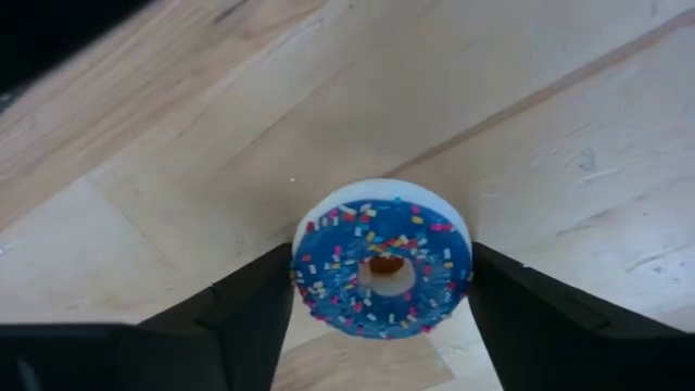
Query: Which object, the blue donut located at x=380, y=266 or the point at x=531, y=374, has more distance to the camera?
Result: The blue donut located at x=380, y=266.
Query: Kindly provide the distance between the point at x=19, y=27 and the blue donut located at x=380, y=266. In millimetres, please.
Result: 106mm.
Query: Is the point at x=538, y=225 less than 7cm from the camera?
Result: No.
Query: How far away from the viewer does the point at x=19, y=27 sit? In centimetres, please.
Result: 8.2cm.
